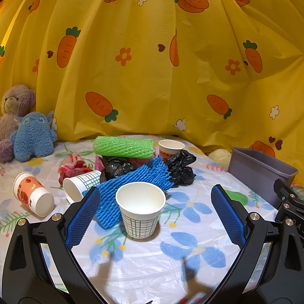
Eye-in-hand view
### Can you tell how far the white checked paper cup at (141, 209) is from the camera in centimeters? Answer in JSON.
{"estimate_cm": 21.5}

### Report the depth value at the upright cup at (171, 148). Report lengths in centimeters. Answer in JSON.
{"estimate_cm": 35.3}

### is the point at (223, 125) further away than 100 cm from cam
Answer in JSON.
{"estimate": false}

### How far does the point at (121, 195) lie from the point of view of this shot in centimeters? Answer in JSON.
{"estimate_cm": 19.8}

### What's the camera's distance to the yellow carrot curtain at (157, 70) in centimeters? Answer in JSON.
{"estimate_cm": 44.9}

